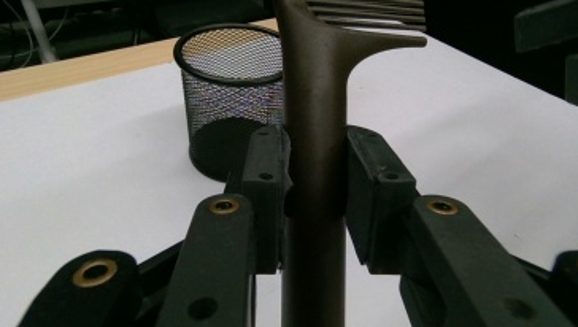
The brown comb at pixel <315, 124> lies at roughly 3.5 inches from the camera.
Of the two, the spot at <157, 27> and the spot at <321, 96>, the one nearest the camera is the spot at <321, 96>.
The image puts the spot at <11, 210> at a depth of 9.6 inches.
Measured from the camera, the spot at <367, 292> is 9.1 inches away.
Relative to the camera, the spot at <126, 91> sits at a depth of 14.2 inches.
